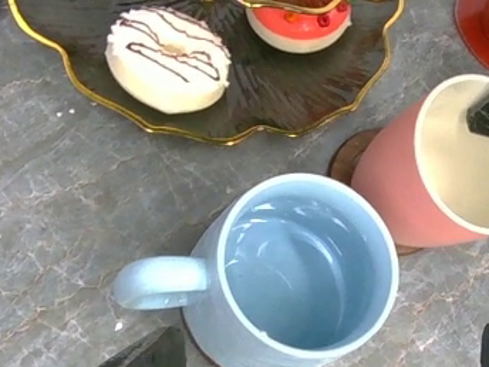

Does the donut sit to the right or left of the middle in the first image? left
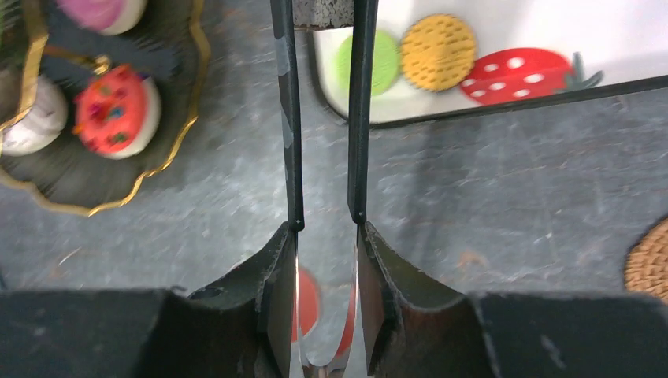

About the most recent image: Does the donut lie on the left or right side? left
